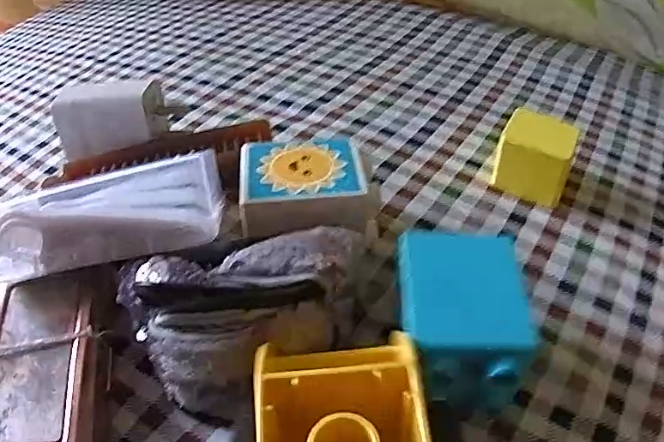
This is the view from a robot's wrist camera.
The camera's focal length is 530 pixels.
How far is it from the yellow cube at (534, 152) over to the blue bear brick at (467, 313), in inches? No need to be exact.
That's roughly 4 in.
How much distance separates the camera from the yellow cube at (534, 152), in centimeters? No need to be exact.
18 cm from the camera.
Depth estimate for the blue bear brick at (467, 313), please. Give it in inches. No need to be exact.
It's about 5 in away.
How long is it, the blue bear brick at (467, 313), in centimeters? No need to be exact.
It measures roughly 5 cm.
